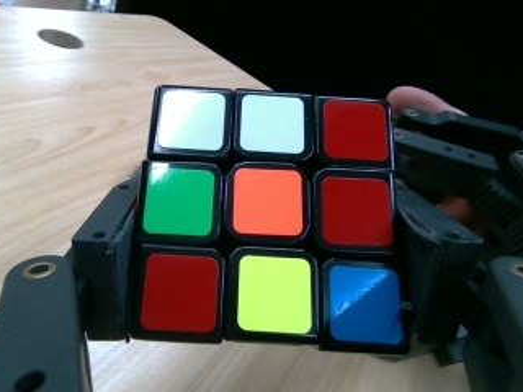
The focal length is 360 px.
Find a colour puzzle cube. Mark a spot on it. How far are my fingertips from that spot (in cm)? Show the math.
Where the fingertips would meet: at (250, 219), depth ≈ 11.4 cm
Colour puzzle cube: at (267, 265), depth ≈ 7.9 cm
Ahead = object depth − fingertip depth = 7.9 − 11.4 = -3.5 cm
Right of the fingertips ≈ 0.1 cm
Down from the fingertips ≈ 0.8 cm
Straight-line distance = √(ahead² + right² + down²) = √((-3.5)² + 0.1² + 0.8²) = 3.6 cm
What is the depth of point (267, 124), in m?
0.090
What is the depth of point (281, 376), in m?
0.194
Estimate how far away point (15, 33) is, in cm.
37.7
